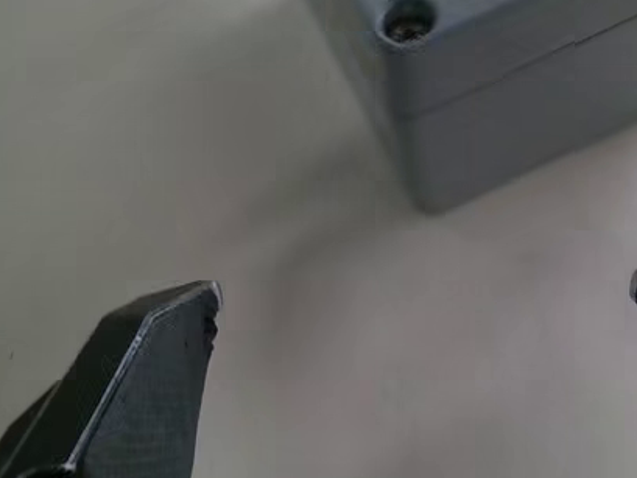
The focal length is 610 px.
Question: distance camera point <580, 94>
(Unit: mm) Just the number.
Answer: 106

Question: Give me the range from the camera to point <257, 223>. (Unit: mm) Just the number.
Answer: 138

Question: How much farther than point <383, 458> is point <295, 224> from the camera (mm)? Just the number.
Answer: 23

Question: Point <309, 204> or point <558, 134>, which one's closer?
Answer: point <558, 134>

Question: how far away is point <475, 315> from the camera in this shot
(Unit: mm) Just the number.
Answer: 119

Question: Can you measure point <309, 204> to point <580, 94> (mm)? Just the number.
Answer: 61

